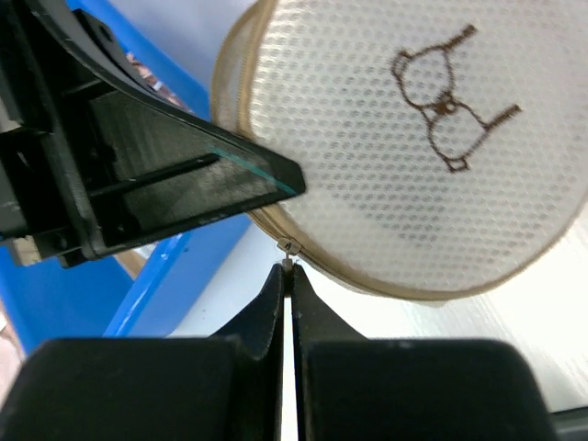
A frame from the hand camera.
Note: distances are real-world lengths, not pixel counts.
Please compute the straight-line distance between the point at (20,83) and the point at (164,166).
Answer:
They're about 2.1 inches apart.
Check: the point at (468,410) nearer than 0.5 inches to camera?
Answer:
no
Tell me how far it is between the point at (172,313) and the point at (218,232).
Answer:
Roughly 4.3 inches.
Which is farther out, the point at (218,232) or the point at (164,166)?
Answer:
Farther: the point at (218,232)
